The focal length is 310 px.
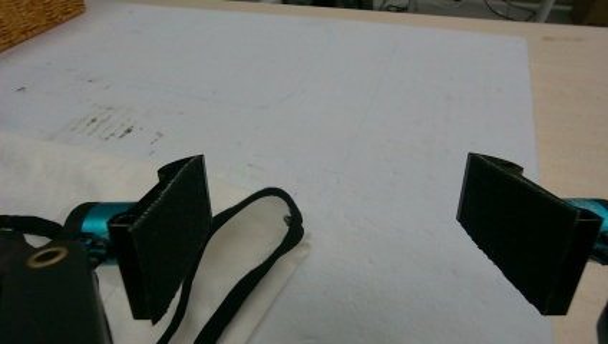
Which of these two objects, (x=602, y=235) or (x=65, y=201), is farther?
(x=65, y=201)

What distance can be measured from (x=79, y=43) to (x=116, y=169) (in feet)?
0.96

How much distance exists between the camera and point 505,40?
0.32 metres

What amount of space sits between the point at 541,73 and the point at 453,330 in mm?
258

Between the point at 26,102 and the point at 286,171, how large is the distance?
29.9 cm

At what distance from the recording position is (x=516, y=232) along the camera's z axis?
79 millimetres

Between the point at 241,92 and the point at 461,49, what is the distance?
0.749 ft

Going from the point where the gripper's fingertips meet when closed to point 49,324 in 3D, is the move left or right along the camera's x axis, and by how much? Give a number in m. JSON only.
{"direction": "left", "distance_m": 0.045}

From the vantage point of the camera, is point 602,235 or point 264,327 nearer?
point 602,235

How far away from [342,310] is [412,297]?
0.04m

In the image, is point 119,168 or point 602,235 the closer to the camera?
point 602,235

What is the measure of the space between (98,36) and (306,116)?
0.36m

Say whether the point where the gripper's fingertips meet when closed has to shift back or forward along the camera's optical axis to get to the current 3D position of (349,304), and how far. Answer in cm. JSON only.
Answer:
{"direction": "forward", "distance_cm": 4.4}

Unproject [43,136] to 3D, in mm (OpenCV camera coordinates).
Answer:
(-232, -31, 276)

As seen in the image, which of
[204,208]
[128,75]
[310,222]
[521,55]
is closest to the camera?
[204,208]

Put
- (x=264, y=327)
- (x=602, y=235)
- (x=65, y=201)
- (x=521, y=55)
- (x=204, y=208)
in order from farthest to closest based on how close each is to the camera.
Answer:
1. (x=521, y=55)
2. (x=65, y=201)
3. (x=264, y=327)
4. (x=204, y=208)
5. (x=602, y=235)

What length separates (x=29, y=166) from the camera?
0.817 feet

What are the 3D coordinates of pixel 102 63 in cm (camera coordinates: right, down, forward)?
(-23.9, -12.8, 36.7)

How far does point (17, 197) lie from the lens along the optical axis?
0.744 feet

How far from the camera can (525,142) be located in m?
0.22

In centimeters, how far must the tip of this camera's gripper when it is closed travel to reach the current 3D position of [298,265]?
7.7

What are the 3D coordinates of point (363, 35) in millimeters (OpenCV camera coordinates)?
(69, -158, 360)

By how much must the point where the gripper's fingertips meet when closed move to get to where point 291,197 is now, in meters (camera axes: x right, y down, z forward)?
(-0.017, 0.010, 0.094)

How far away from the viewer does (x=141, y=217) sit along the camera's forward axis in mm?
63

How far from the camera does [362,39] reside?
0.35 m

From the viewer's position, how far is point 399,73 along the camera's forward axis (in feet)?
0.97

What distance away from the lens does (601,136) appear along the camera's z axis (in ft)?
0.73
